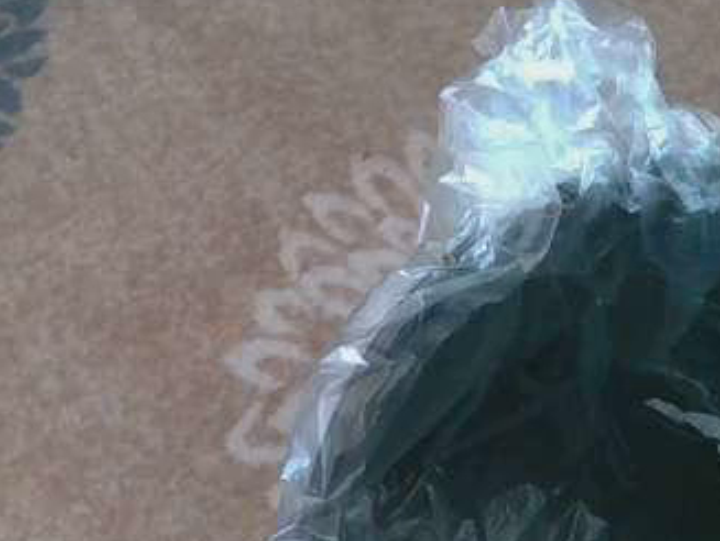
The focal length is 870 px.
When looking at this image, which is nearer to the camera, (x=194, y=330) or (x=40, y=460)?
(x=40, y=460)

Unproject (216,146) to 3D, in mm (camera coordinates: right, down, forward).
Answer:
(-108, -92, 656)

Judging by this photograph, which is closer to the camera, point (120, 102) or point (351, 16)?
point (120, 102)

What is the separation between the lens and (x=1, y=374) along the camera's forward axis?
54.4cm

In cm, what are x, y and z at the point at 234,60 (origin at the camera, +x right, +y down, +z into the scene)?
(-10.0, -16.5, 69.9)

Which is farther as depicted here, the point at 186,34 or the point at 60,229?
the point at 186,34

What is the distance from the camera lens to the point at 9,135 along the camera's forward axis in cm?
64.1

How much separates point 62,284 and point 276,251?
0.151m

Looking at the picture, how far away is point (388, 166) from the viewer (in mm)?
663

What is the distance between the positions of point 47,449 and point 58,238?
158 mm

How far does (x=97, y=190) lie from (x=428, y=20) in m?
0.304

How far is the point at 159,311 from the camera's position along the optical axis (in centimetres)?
58.1

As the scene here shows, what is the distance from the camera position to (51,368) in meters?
0.551

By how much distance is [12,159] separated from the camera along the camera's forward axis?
0.631m

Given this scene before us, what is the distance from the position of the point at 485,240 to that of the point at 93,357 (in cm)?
42.6

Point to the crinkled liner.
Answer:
(529,161)

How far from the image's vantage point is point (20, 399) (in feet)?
1.763

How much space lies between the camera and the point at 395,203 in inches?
25.45
